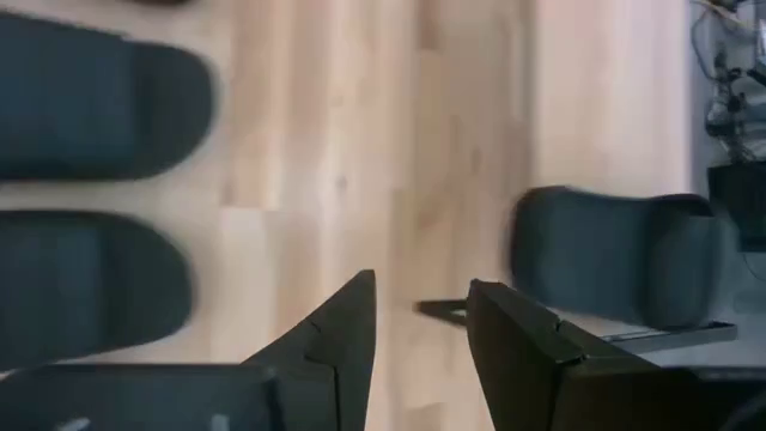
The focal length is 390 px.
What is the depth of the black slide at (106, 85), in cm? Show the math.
Actual size ≈ 9.1 cm
Edge pixels: (106, 32), (106, 178)
Size in the image = 178 - 32 = 146 px
Depth = focal length · actual size / size in the image = 390 · 9.1 / 146 = 24.3 cm
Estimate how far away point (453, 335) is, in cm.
40.6
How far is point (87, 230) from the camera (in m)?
0.233
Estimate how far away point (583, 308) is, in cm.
23.2
